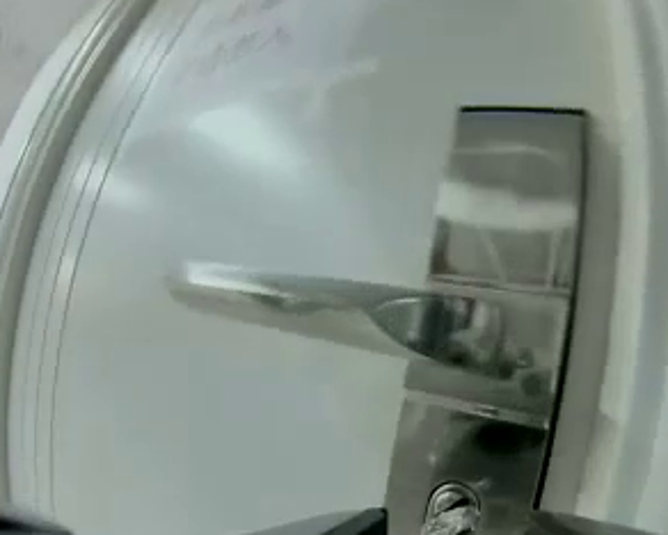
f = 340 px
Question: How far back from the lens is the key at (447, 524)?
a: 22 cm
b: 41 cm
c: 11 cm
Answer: c

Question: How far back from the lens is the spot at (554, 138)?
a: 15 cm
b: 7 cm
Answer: a

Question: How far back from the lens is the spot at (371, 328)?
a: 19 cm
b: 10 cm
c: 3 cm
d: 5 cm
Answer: b

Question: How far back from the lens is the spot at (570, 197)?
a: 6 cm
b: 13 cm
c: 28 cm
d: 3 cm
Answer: b

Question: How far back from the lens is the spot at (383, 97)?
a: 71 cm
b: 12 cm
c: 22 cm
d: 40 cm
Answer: c

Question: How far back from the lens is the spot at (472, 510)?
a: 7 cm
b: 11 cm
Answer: b

